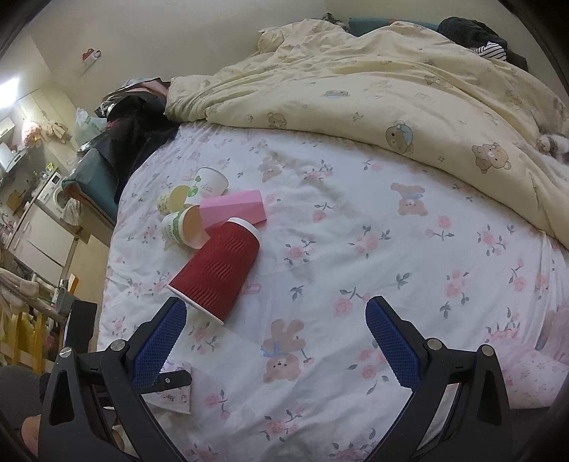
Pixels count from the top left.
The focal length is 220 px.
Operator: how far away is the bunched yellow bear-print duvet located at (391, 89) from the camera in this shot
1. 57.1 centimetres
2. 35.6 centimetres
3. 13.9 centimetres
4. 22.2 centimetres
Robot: 2. 35.6 centimetres
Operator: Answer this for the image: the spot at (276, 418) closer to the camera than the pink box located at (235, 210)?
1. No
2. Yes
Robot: 2. Yes
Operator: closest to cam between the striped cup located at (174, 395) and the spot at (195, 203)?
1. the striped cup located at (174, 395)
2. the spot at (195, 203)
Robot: 1. the striped cup located at (174, 395)
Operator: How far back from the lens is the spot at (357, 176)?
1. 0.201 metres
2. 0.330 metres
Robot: 2. 0.330 metres
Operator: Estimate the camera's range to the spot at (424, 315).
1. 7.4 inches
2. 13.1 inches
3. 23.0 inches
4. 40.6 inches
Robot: 1. 7.4 inches
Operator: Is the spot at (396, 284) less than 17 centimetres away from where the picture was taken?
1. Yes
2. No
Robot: 2. No
